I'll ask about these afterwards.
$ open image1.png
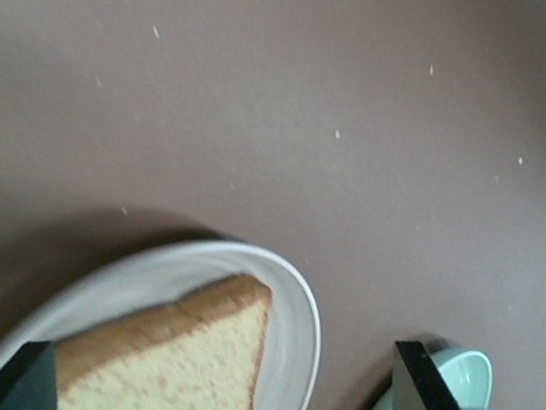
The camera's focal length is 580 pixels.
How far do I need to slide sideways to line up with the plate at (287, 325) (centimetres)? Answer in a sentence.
The left/right gap between the gripper fingers and the plate at (287, 325) measures 2.3cm to the right.
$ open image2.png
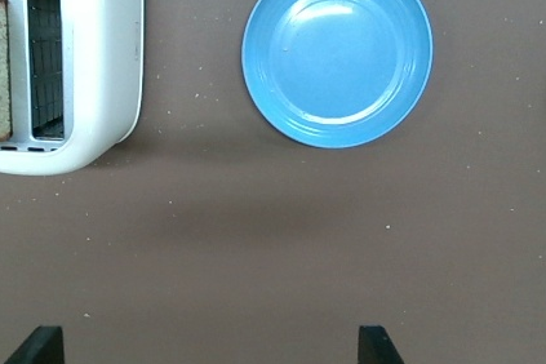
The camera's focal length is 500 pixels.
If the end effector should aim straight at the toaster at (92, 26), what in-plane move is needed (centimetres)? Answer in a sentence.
Relative to where the gripper currently aims, the toaster at (92, 26) lies 10.6cm to the left and 13.5cm up.
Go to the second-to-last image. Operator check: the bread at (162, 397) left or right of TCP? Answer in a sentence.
The bread at (162, 397) lies to the gripper's left.
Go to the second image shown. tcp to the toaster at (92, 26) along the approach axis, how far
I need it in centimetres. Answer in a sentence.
Ignoring sideways offset, the toaster at (92, 26) is ahead of the fingertips along the approach axis by 22.9cm.
